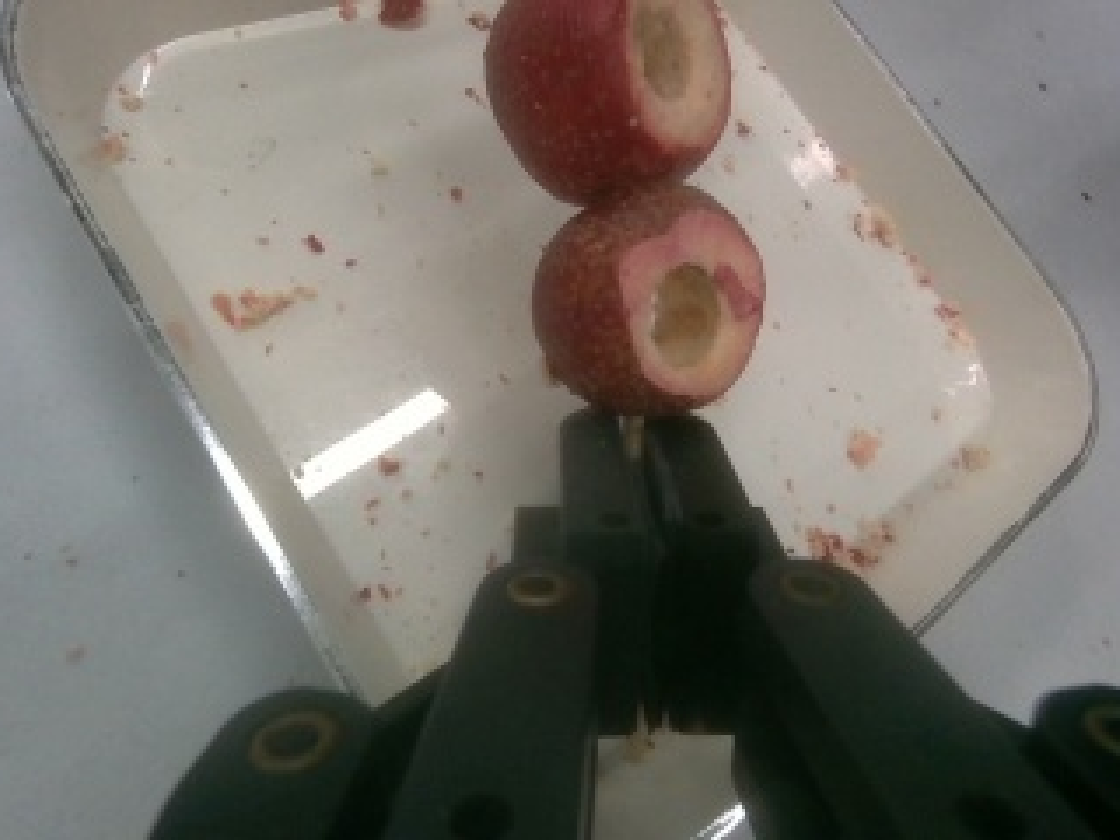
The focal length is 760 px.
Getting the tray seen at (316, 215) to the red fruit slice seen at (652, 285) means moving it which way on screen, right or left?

Right.

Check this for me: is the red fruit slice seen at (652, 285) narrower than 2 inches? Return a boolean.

True

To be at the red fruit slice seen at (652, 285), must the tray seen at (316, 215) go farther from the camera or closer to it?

Closer.

